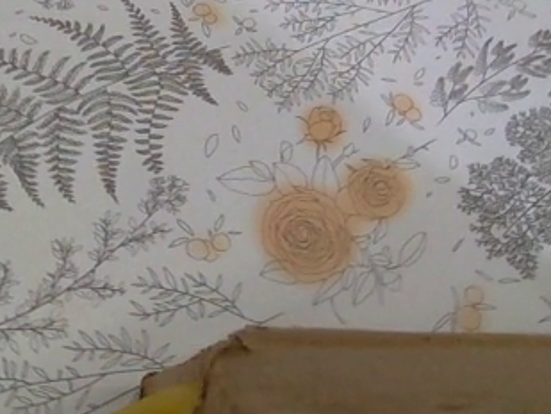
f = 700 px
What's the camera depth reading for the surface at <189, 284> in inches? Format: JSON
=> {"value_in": 11.1}
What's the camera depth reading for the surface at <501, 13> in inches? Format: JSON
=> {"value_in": 15.4}
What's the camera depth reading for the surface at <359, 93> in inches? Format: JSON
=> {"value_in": 13.5}
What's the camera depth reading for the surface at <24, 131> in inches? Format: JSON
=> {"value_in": 11.5}
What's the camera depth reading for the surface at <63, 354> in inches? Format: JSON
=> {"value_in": 10.2}
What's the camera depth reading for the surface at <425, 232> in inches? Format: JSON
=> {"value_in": 12.6}
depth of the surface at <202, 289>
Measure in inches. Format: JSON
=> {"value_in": 11.2}
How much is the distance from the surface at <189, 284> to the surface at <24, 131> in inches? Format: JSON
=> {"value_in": 3.9}
